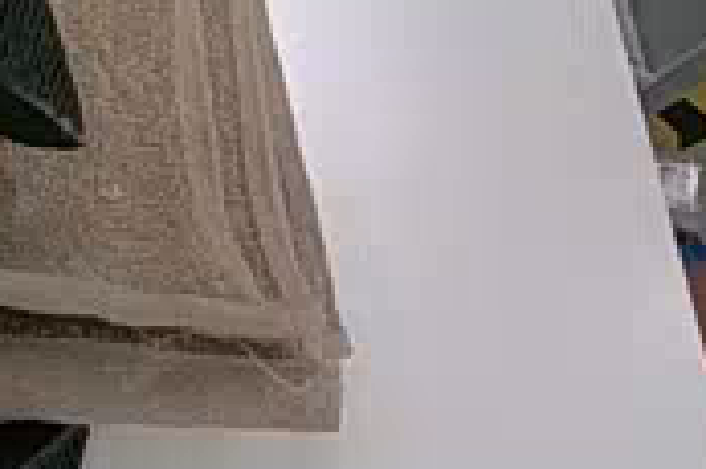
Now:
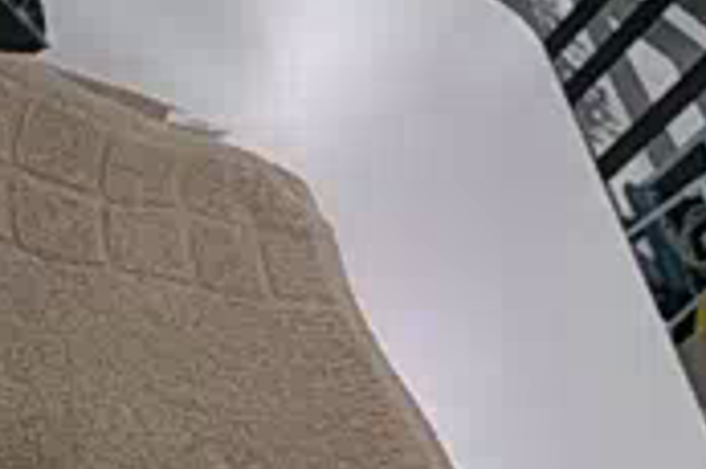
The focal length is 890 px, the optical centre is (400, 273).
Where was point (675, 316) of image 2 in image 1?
out of view
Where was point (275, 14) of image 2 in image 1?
out of view
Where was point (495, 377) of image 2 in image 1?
out of view
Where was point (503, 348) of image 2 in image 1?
out of view
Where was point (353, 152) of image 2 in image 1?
out of view
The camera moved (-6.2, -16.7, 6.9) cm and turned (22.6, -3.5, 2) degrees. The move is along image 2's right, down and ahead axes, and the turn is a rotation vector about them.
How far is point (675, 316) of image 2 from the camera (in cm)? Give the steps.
Same point in image 1: out of view, so can't triangulate
Estimated depth ≈ 245.1 cm
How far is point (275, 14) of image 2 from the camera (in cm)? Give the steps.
Same point in image 1: out of view, so can't triangulate
Estimated depth ≈ 51.3 cm
